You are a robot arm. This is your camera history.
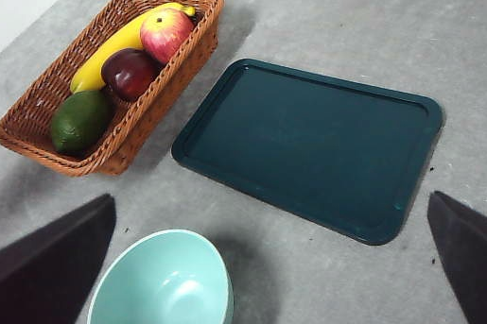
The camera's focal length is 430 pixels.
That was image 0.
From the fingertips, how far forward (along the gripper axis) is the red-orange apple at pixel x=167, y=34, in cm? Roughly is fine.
Around 42 centimeters to go.
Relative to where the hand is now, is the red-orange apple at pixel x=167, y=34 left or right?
My answer: left.
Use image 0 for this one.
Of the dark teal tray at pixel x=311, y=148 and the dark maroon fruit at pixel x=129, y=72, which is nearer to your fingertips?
The dark teal tray is the nearer one.
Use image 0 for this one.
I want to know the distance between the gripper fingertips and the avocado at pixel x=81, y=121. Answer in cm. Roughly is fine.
About 43 centimeters straight-line.
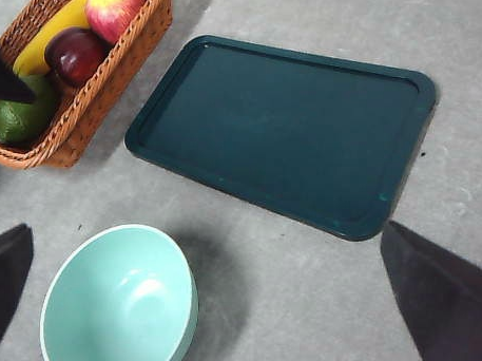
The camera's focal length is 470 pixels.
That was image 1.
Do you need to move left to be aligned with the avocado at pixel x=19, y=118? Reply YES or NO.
YES
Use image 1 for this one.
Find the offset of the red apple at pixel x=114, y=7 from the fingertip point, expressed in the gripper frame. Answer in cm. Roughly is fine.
It needs 10 centimeters to the left, 0 centimeters up and 43 centimeters forward.
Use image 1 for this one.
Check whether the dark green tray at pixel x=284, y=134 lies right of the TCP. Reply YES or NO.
YES
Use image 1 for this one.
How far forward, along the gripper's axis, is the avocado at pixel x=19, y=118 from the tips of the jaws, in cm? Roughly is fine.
The avocado at pixel x=19, y=118 is 36 centimeters ahead.
